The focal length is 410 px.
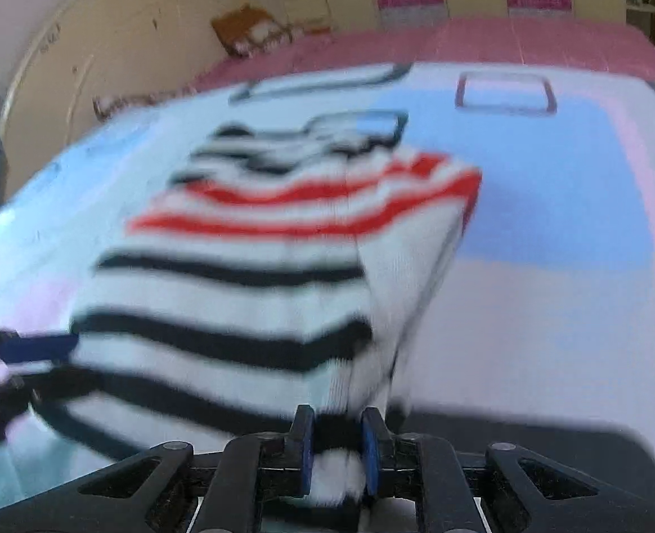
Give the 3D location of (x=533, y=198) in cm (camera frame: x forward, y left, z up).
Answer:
(24.8, -13.2, 4.7)

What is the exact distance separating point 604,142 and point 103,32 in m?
1.461

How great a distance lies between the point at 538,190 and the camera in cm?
25.2

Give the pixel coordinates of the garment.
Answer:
(255,277)

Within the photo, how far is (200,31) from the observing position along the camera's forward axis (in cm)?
157.2

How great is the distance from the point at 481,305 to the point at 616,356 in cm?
7.2

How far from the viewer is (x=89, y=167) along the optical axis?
20.21 inches

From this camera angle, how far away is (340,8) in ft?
7.227

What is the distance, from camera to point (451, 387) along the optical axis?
169mm

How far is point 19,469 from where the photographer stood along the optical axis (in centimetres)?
17.9

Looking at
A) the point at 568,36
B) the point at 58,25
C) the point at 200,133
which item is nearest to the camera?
the point at 200,133

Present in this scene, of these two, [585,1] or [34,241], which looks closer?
[34,241]

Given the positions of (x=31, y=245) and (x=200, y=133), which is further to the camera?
(x=200, y=133)

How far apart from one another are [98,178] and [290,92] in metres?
0.260

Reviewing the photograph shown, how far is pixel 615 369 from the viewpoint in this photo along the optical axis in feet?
0.500

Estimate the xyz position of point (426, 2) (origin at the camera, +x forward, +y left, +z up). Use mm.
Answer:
(2041, -553, 1542)

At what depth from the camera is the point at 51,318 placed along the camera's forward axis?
10.99 inches

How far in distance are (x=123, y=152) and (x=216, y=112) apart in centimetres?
13.6
